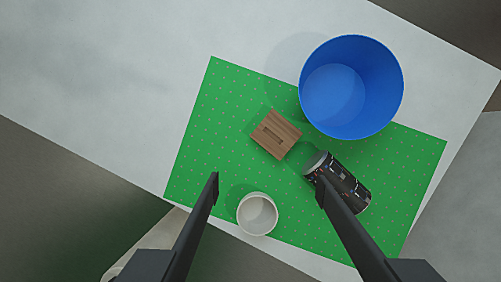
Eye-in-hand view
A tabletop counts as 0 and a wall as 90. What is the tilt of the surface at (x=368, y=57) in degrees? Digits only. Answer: 74
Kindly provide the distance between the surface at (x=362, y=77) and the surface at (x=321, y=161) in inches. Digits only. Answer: 8
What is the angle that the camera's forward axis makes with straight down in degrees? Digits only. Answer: 4
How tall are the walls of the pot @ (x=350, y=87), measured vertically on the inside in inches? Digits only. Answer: 3
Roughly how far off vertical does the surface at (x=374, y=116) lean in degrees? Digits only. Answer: 16
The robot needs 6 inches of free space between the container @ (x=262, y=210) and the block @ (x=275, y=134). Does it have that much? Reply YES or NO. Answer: NO
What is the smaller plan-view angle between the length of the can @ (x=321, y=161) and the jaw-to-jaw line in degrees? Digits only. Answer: 42
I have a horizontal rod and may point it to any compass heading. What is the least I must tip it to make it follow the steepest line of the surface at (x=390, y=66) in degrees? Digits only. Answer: 75
